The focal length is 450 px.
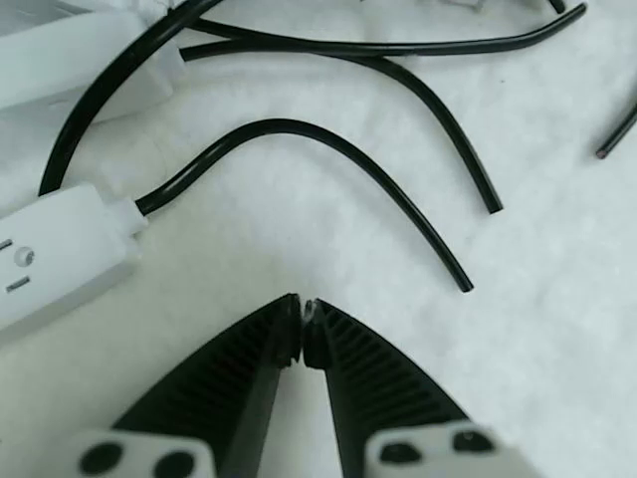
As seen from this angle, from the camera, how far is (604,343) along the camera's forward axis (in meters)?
0.13

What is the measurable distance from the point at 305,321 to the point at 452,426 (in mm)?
55

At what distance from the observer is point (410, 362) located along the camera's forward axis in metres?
0.10

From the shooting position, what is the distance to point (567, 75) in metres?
0.14

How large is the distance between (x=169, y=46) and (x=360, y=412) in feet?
0.36

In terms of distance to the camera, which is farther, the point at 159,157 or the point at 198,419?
the point at 159,157

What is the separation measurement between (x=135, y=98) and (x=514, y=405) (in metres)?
0.14

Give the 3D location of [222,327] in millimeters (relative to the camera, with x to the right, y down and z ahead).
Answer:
(-32, 27, 138)

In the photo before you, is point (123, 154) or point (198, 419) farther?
point (123, 154)

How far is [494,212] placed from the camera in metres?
0.14

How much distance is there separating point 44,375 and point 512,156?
158mm

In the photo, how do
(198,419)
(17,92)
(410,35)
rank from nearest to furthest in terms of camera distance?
(198,419), (17,92), (410,35)

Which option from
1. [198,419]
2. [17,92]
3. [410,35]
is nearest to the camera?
[198,419]

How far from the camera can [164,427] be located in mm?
81

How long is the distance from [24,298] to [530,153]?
15.1 centimetres

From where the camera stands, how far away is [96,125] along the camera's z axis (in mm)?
145

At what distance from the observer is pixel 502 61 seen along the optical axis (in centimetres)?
14.1

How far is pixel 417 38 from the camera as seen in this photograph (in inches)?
5.61

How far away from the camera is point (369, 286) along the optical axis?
0.14m

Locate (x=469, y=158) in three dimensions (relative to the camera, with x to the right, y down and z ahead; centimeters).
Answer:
(4.3, -2.5, 13.7)

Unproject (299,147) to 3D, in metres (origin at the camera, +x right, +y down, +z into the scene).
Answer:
(-0.009, -0.029, 0.141)

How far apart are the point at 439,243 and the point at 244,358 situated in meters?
0.07
